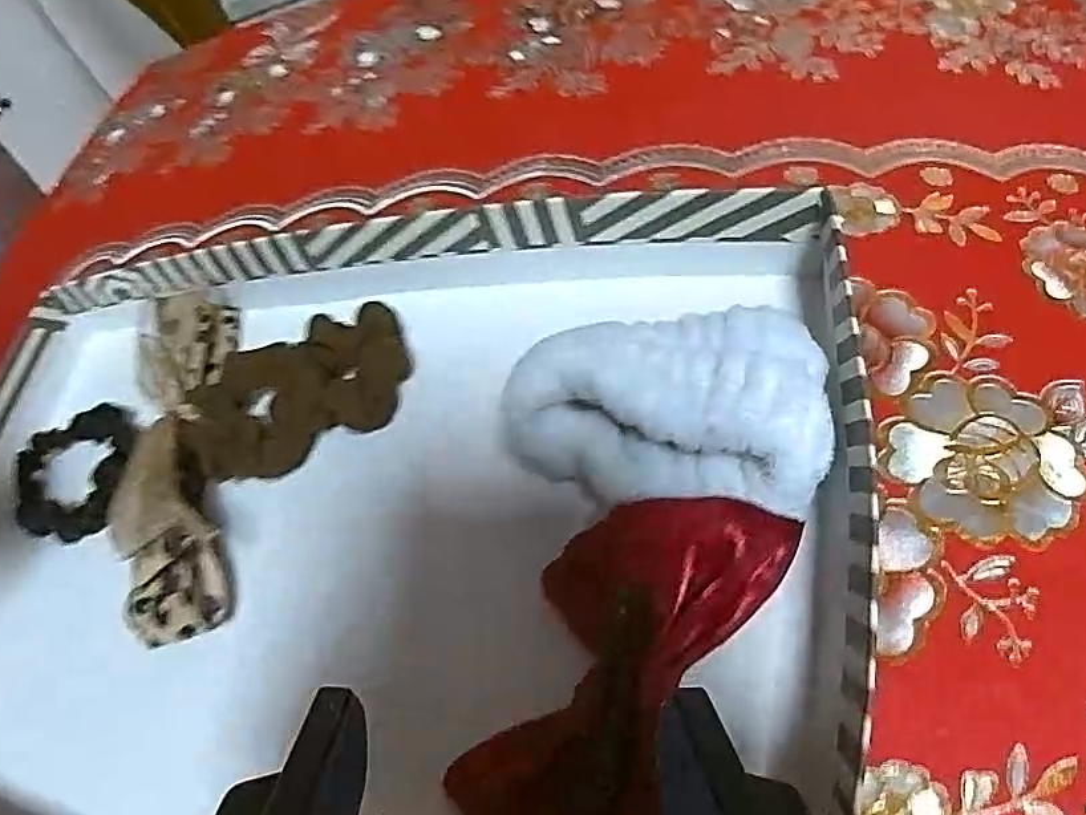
**Question:** If this photo were rotated 90 degrees counterclockwise, would the fluffy white scrunchie end up nearer the bottom or top?
**Answer:** top

**Question:** If every pixel's y were replaced by height minus y, which side would the fluffy white scrunchie land on, right or left?
**Answer:** right

**Question:** If a horizontal line swept down the image from its top edge, which would it touch first, the fluffy white scrunchie or the red velvet bow?
**Answer:** the fluffy white scrunchie

**Question:** Sweeping upward from the bottom border of the picture, would the fluffy white scrunchie be reached after the red velvet bow?
**Answer:** yes

